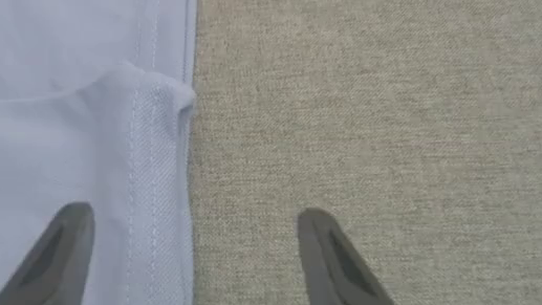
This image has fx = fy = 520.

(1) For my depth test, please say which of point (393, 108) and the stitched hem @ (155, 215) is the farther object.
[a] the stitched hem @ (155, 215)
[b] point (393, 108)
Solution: b
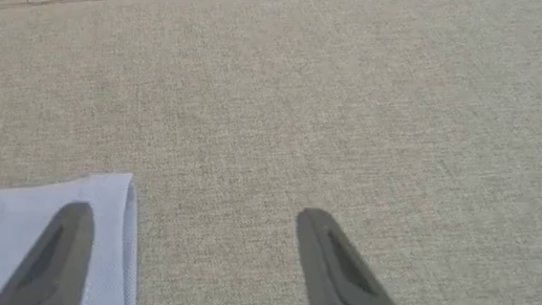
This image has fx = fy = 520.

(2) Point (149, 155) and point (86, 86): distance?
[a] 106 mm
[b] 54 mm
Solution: b
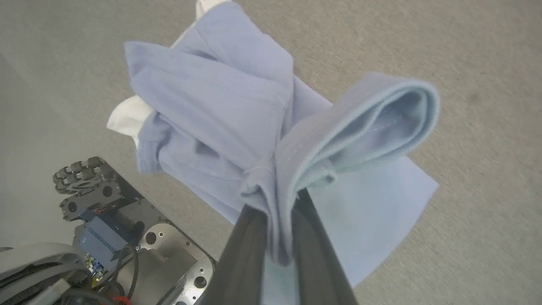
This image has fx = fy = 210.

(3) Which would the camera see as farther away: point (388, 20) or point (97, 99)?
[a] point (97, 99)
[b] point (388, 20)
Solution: a
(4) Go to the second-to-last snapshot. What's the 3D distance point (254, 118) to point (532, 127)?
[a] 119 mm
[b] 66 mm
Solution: a
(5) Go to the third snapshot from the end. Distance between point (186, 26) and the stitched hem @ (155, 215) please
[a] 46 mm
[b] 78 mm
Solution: b
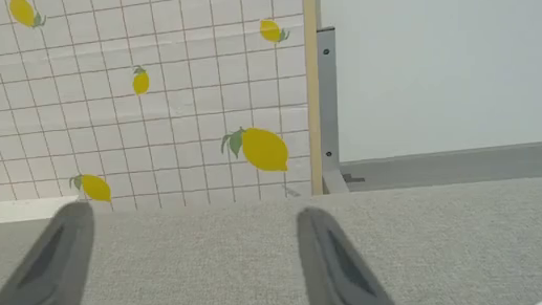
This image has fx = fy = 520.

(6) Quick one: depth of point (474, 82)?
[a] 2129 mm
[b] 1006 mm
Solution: b
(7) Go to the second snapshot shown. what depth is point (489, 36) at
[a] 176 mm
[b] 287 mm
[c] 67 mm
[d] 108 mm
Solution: b
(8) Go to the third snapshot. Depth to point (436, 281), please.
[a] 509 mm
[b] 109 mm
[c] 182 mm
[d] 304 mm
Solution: c
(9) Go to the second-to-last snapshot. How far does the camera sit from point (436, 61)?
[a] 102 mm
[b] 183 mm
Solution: b
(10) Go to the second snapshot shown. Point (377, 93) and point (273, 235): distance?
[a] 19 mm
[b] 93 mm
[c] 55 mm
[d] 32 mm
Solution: b
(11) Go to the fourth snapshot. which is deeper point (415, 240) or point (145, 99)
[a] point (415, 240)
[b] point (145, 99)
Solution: b
